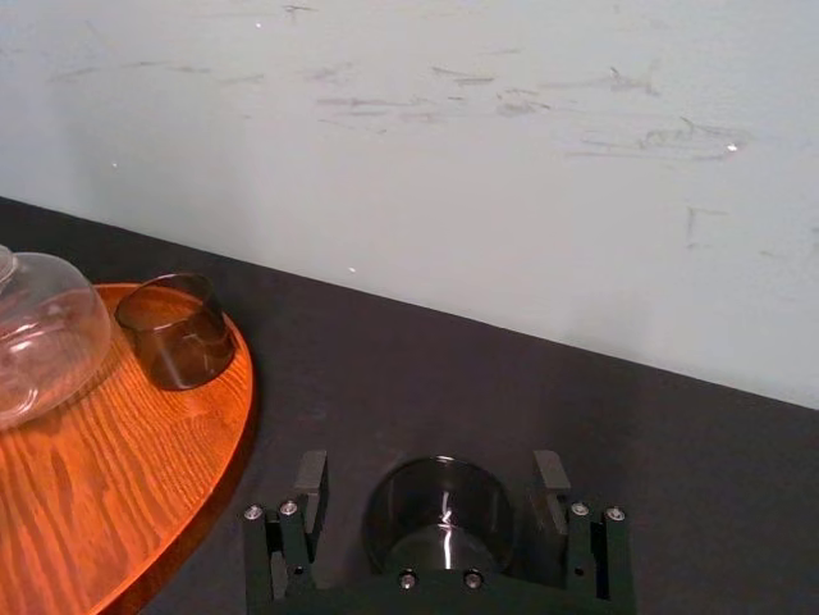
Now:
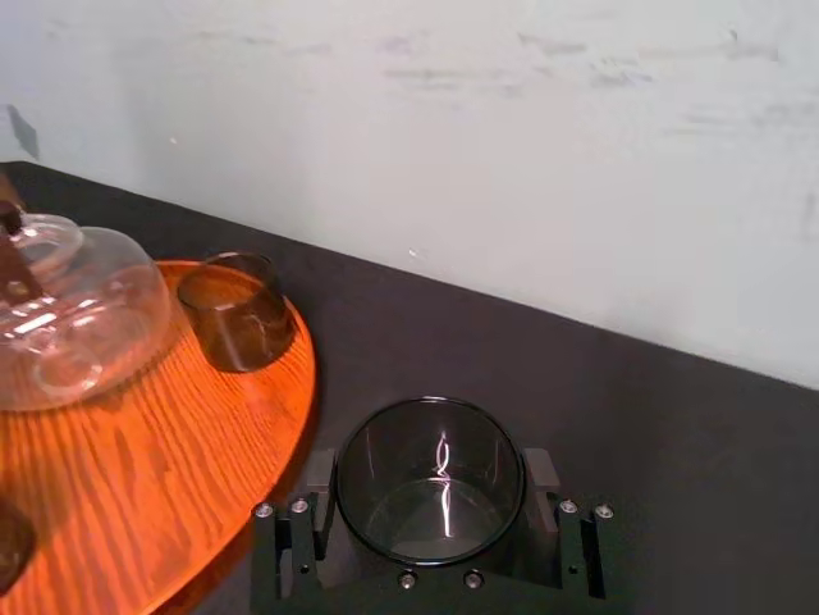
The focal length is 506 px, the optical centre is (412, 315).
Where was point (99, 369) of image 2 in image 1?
[35, 393]
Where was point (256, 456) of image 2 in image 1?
[195, 470]
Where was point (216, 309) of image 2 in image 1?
[156, 330]
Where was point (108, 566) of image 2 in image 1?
[41, 587]
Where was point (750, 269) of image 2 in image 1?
[651, 277]
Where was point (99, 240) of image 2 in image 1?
[35, 265]
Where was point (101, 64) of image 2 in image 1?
[38, 90]
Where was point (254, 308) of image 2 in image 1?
[193, 327]
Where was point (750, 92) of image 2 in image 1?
[634, 121]
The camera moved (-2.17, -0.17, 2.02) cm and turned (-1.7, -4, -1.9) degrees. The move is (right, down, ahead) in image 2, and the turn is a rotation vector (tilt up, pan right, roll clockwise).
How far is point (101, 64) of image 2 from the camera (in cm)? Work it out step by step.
In image 1: (38, 90)
Lens distortion: small
Without the rotation = (38, 90) rotated by (1.7, 4, 1.9) degrees = (93, 71)
Disparity in x = 93 - 101 = -8 px, too small to triangulate
Depth by eye ≈ 52.8 cm
